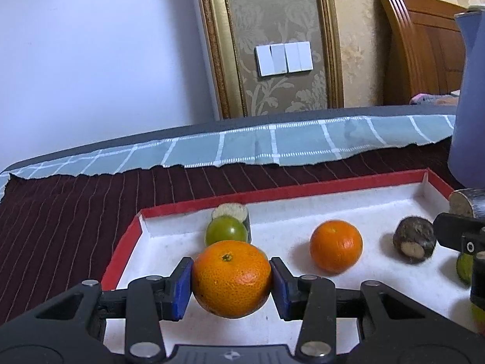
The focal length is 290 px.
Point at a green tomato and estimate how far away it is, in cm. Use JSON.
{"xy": [224, 227], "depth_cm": 21.4}
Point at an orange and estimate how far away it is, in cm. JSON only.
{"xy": [230, 278], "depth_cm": 12.6}
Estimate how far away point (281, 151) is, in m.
0.440
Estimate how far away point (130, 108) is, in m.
0.838
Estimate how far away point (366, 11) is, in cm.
80.2
